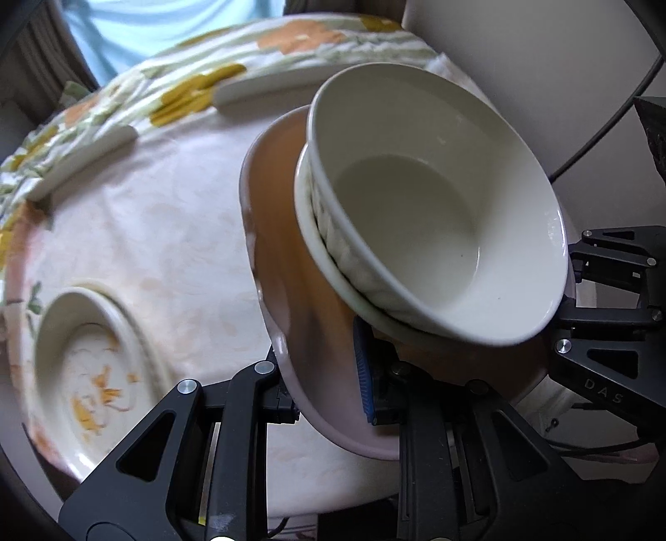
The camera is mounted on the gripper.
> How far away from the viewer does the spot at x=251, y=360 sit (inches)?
Approximately 5.4 inches.
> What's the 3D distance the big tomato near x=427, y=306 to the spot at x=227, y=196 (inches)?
This image doesn't seem to have a big tomato in it.
